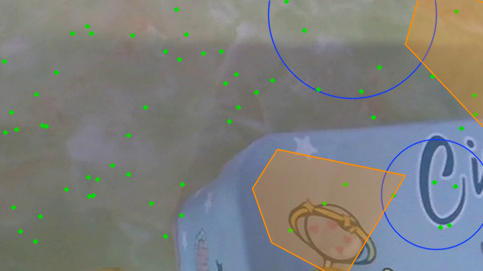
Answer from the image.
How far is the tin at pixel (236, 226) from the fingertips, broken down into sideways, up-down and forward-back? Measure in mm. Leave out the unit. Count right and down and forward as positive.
[4, -6, 5]
